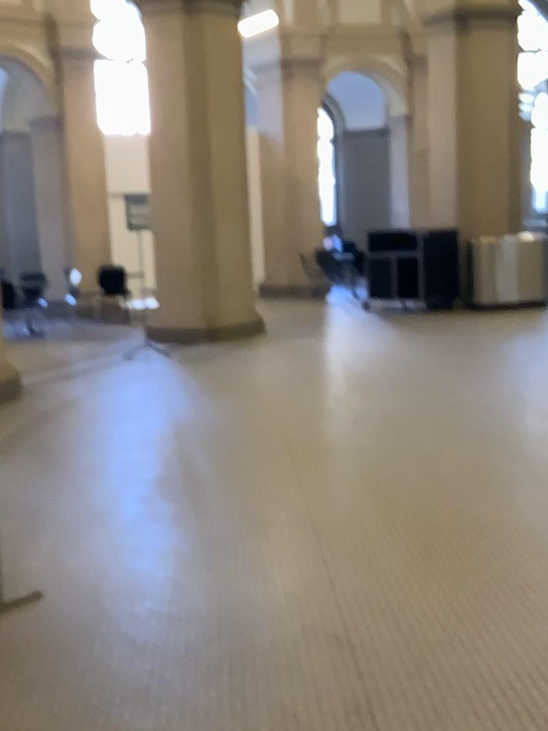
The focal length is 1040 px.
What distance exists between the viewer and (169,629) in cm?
384

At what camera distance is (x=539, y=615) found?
3857 mm

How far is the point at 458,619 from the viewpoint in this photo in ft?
12.6

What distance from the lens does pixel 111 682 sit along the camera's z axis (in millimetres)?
3428

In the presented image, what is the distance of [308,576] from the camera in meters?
4.31

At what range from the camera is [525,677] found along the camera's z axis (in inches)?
133
